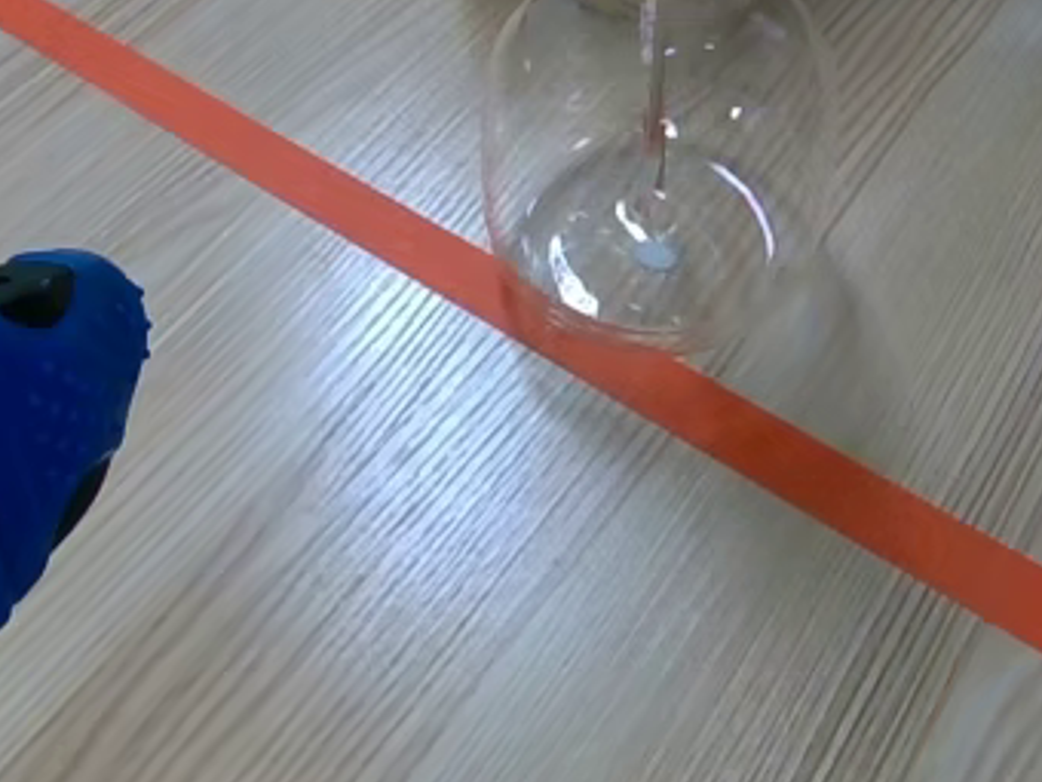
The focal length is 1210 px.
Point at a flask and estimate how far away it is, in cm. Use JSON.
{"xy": [657, 105], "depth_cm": 29.0}
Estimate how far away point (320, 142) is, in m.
0.391
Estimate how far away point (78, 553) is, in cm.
31.0
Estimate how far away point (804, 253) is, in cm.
35.3
